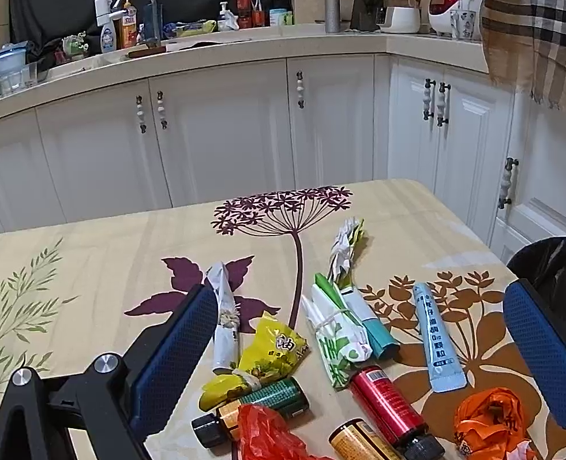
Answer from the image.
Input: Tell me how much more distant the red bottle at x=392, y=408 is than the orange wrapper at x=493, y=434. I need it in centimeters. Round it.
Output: 4
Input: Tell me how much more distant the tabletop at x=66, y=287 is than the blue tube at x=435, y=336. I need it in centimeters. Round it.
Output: 11
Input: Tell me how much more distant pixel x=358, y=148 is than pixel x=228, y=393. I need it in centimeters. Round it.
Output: 101
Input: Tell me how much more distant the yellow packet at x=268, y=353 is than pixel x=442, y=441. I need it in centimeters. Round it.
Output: 6
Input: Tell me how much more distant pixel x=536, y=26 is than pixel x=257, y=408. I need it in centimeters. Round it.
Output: 23
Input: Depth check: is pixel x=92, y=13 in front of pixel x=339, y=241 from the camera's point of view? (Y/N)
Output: N
